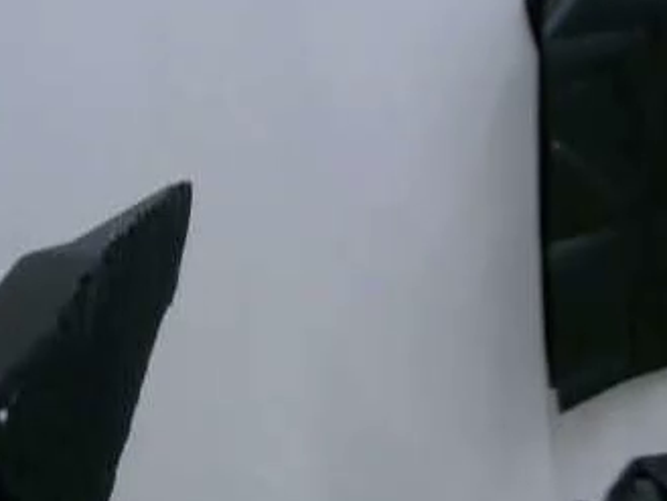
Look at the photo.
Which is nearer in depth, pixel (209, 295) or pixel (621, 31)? pixel (621, 31)
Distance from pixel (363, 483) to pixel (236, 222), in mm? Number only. 229
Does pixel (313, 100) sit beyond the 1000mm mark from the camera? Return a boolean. False
